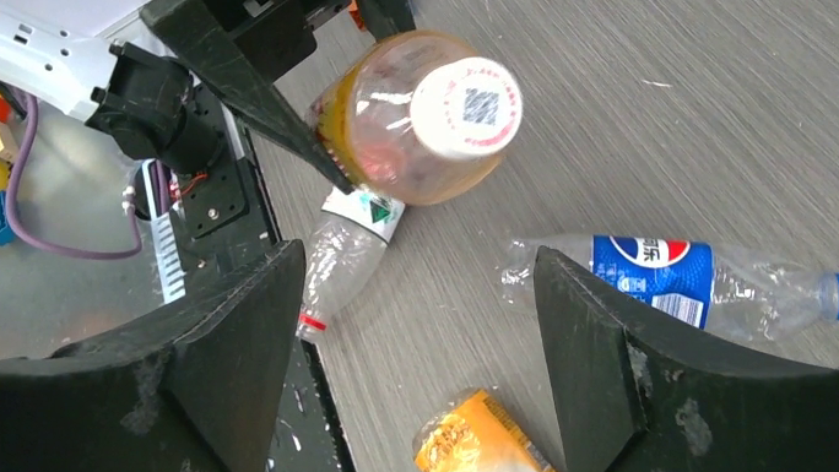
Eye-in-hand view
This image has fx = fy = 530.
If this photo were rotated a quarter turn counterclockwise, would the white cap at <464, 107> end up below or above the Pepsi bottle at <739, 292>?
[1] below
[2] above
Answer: [1] below
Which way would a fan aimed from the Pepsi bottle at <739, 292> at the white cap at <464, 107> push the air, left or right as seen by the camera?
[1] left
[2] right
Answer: [1] left
